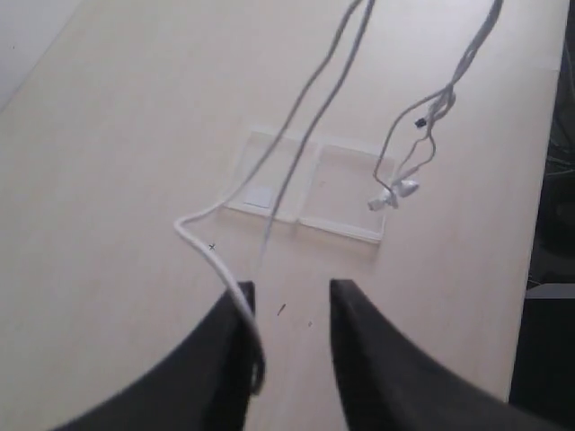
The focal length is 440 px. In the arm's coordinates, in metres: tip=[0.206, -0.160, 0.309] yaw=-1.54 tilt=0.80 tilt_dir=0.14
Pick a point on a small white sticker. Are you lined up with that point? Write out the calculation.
Small white sticker: pixel (260, 195)
Going straight down, the gripper lands at: (327, 376)
Error right in the picture ≈ -0.071 m
Error up in the picture ≈ 0.196 m
Picture right, in the arm's axes = (cos(yaw), sin(yaw)) = (cos(-1.54), sin(-1.54)) = (0.031, -1.000)
Picture up, in the arm's axes = (-sin(yaw), cos(yaw)) = (1.000, 0.031)
Move = error right × picture right + error up × picture up = -0.071 × (0.031, -1.000) + 0.196 × (1.000, 0.031) = (0.194, 0.077) m
Target = tip + move = (0.206, -0.160) + (0.194, 0.077) = (0.400, -0.083) m
Distance to move = √(0.194² + 0.077²) = 0.209 m
Lined up (within 0.02 m)? 0.209 ≥ 0.02, so no
